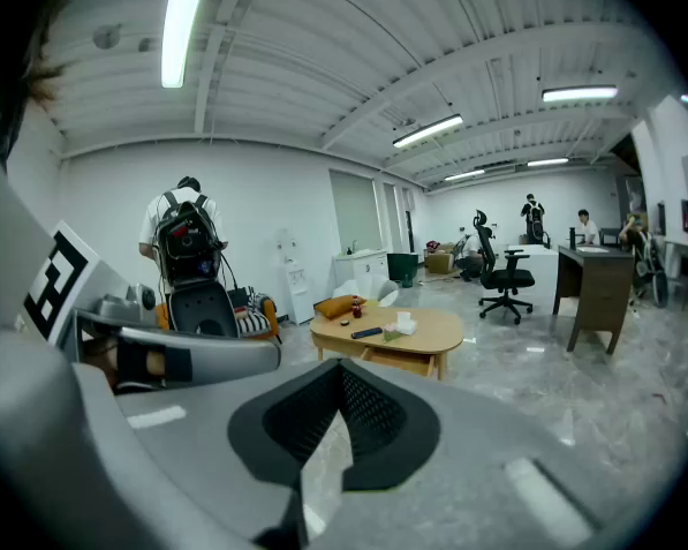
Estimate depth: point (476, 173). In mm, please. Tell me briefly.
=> The camera sees point (476, 173) at a depth of 3705 mm.
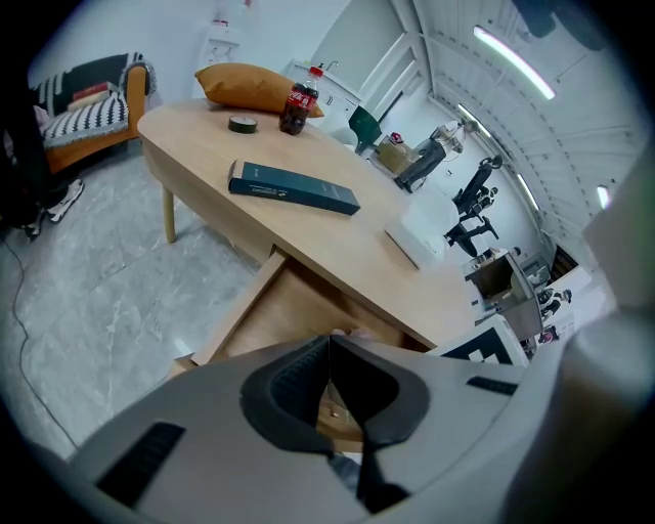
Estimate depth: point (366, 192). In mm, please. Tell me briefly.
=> The camera sees point (366, 192) at a depth of 308 mm.
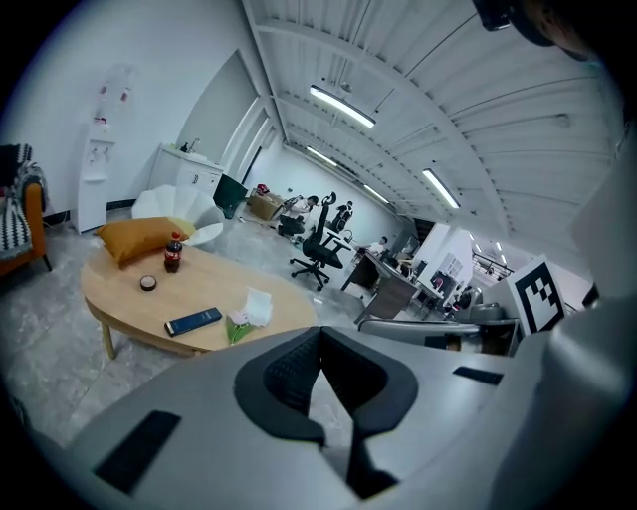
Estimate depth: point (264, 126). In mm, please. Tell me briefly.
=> The camera sees point (264, 126) at a depth of 3241 mm.
